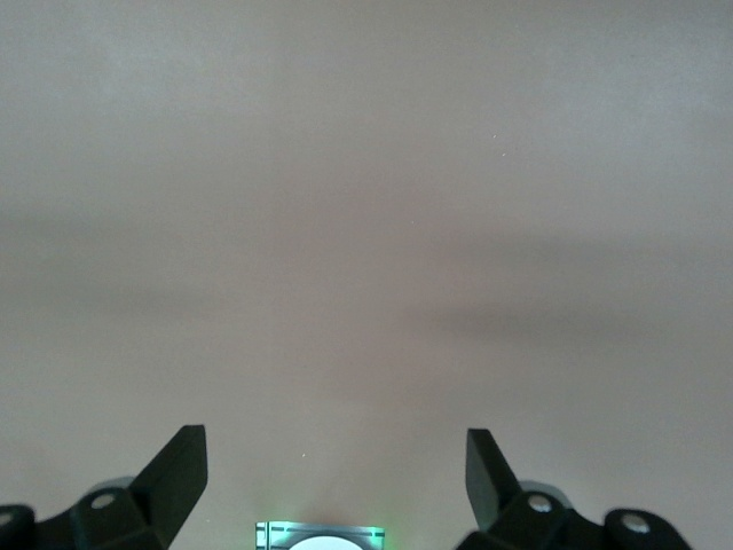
**Which is nearest the camera out of the spot at pixel [349, 410] and the spot at pixel [487, 169]? Use a full sentence.**
Of the spot at pixel [349, 410] and the spot at pixel [487, 169], nearest the camera position is the spot at pixel [487, 169].

**which of the spot at pixel [482, 350] and the spot at pixel [32, 531] does the camera see from farther away
Use a full sentence.**
Of the spot at pixel [482, 350] and the spot at pixel [32, 531], the more remote from the camera is the spot at pixel [482, 350].

**What's the distance to the spot at pixel [138, 138] from the camera position? Measure in centimetres. Use a full sentence.**
The distance between the lens and the spot at pixel [138, 138] is 49 centimeters.

**How far are the spot at pixel [349, 410] and the spot at pixel [21, 276] from each other? Measure in centimetres. Use a full sentence.**
The spot at pixel [349, 410] and the spot at pixel [21, 276] sit about 44 centimeters from each other.

**depth from camera for the spot at pixel [21, 276]
Measure in centimetres. Use a full sentence.**
Looking through the camera, the spot at pixel [21, 276] is about 54 centimeters away.

**How far off is the spot at pixel [108, 374] from the spot at pixel [138, 138]? Measure in centimetres. Use a full sentence.**
A string stretched from the spot at pixel [138, 138] to the spot at pixel [108, 374] would measure 31 centimeters.

